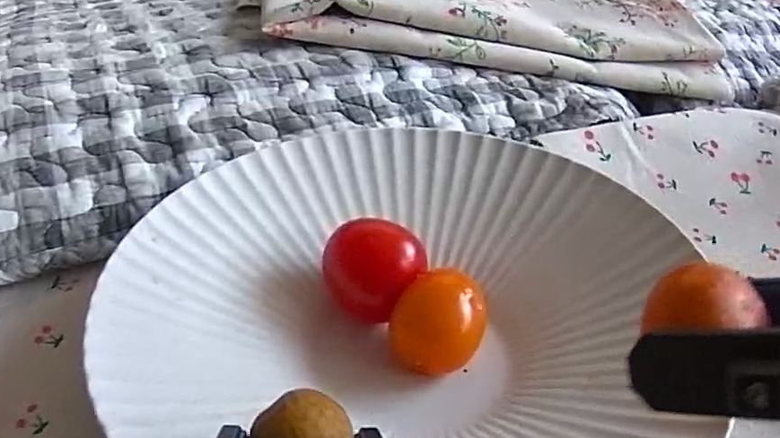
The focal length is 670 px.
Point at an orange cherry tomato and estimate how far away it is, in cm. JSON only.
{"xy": [438, 320], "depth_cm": 22.2}
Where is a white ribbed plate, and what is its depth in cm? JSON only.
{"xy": [221, 240], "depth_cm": 26.2}
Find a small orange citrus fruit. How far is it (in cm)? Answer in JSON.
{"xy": [703, 295], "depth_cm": 13.5}
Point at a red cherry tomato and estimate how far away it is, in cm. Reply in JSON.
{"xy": [371, 268], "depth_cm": 23.7}
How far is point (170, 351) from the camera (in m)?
0.217
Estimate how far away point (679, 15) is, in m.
0.390
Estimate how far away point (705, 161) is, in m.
0.322
